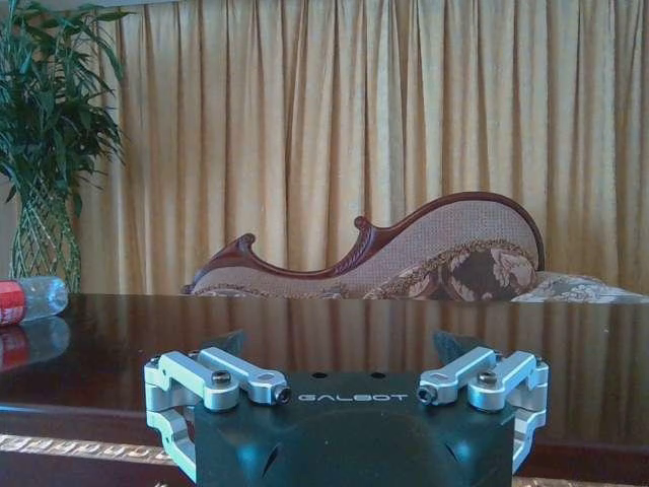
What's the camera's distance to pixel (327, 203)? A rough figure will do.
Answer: 8 ft
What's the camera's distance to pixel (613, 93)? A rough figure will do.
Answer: 7 ft
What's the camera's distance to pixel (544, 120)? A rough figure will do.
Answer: 7 ft
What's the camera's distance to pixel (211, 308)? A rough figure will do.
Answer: 2 ft
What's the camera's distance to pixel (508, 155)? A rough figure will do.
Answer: 8 ft
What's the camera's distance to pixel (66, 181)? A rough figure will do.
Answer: 6 ft
